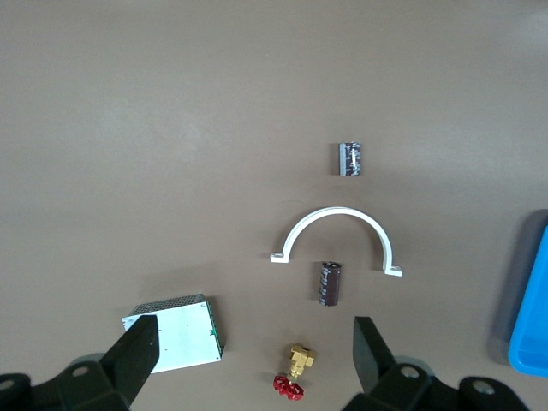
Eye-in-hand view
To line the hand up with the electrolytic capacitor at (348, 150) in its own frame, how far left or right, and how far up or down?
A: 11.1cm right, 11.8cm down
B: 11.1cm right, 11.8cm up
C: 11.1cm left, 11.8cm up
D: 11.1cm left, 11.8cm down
B
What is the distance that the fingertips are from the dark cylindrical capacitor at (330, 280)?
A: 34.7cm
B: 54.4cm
A
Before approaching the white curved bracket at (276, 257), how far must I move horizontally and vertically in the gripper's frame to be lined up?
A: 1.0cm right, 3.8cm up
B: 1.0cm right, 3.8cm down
B
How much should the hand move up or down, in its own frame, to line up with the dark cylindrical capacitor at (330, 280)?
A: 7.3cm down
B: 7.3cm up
A
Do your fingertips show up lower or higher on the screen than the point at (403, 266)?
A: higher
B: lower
B
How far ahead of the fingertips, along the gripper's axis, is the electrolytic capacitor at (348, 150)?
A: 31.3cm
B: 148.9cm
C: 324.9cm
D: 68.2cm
A
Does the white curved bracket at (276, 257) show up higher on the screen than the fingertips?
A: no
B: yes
B
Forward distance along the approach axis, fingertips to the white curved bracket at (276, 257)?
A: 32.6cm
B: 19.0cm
A
